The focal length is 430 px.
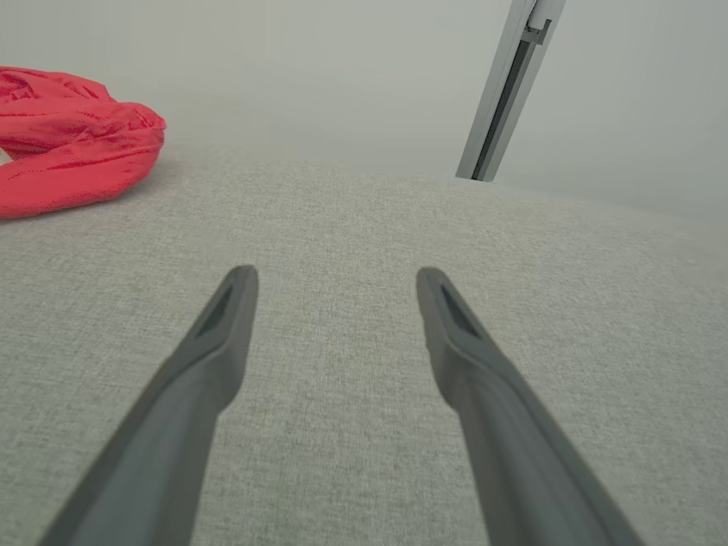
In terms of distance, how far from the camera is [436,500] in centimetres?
16.7

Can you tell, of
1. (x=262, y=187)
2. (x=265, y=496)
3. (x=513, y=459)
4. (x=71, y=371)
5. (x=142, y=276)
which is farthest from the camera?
(x=262, y=187)

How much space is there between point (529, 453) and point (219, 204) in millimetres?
278

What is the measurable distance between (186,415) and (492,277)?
0.240 metres

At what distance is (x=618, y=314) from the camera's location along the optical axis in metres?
0.271

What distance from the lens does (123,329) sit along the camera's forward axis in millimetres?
200

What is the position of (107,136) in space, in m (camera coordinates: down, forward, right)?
(-0.093, 0.275, -0.175)

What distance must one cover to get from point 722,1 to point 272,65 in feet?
2.158

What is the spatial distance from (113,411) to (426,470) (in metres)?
0.130

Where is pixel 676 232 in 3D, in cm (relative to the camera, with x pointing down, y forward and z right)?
(-3.8, 40.3, 29.9)

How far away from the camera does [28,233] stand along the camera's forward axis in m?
0.244

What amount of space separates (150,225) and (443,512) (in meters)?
0.231

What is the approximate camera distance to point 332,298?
23.8 centimetres

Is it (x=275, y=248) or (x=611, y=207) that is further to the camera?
(x=611, y=207)

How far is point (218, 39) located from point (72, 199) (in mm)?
455

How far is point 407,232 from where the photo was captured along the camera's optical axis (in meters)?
0.308

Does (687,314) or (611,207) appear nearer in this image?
(687,314)

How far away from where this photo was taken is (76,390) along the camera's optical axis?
0.572 feet

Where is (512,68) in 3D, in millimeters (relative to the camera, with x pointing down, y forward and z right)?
(-320, 646, 232)

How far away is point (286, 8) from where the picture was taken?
22.78 inches

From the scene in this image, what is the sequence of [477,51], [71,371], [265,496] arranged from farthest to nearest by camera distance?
1. [477,51]
2. [71,371]
3. [265,496]

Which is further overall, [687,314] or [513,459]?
[687,314]

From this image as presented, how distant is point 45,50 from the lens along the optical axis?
23.89 inches
